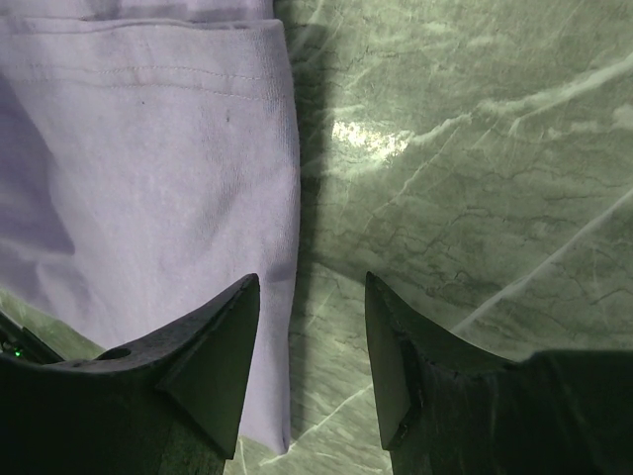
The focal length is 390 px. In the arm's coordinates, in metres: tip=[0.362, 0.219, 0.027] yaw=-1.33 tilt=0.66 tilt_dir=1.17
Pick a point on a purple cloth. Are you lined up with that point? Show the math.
Purple cloth: pixel (150, 142)
Going straight down, the gripper lands at: (328, 267)
Error right in the image ≈ -0.079 m
Error up in the image ≈ 0.044 m
Image right, in the arm's axes = (cos(yaw), sin(yaw)) = (cos(-1.33), sin(-1.33)) = (0.238, -0.971)
Image up, in the arm's axes = (-sin(yaw), cos(yaw)) = (0.971, 0.238)
Move = error right * image right + error up * image up = -0.079 * (0.238, -0.971) + 0.044 * (0.971, 0.238) = (0.024, 0.087) m
Goal = tip + move = (0.362, 0.219) + (0.024, 0.087) = (0.386, 0.306) m
Distance to move = sqrt(0.024^2 + 0.087^2) = 0.090 m
Lined up (within 0.02 m)? 0.090 >= 0.02, so no
